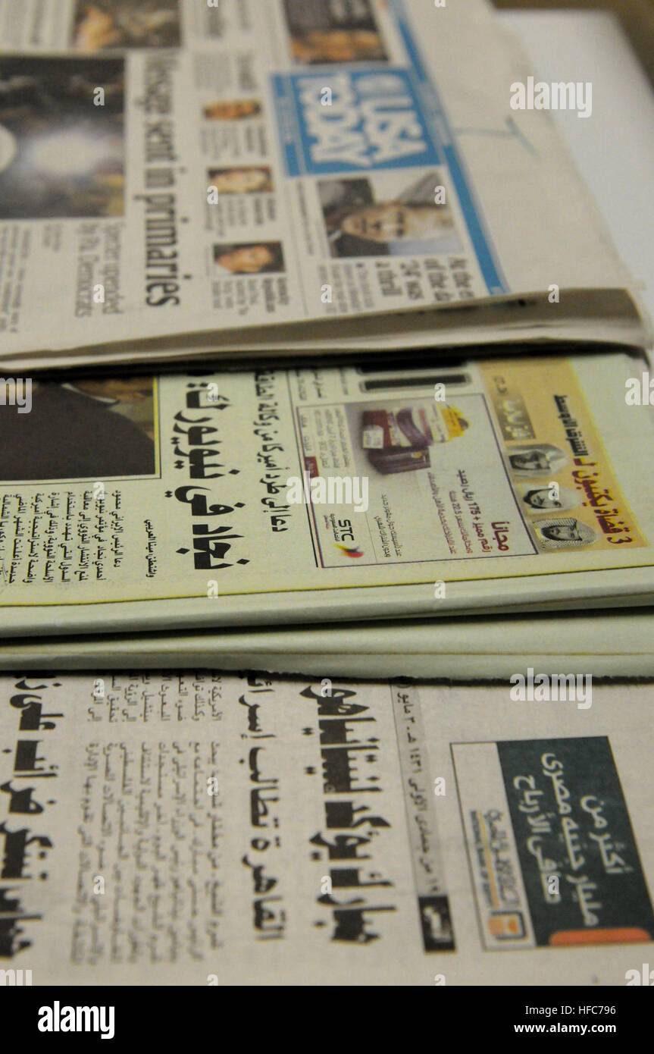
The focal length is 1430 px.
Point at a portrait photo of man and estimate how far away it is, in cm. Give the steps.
Position in the image: (242, 179)
Opposite edges: (208, 179), (272, 179)
Apparent size = 272 - 208 = 64 px
True size ≈ 2.4 cm
Distance = focal length · true size / apparent size = 1430 · 2.4 / 64 = 53.6 cm
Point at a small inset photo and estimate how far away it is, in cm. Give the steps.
Position in the image: (388, 216)
Opposite edges: (322, 211), (453, 221)
Apparent size = √((453 - 322)² + (221 - 211)²) = 131 px
True size ≈ 4.8 cm
Distance = focal length · true size / apparent size = 1430 · 4.8 / 131 = 52.4 cm
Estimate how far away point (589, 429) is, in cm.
47.0
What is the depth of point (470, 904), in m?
0.39
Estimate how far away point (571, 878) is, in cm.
39.6
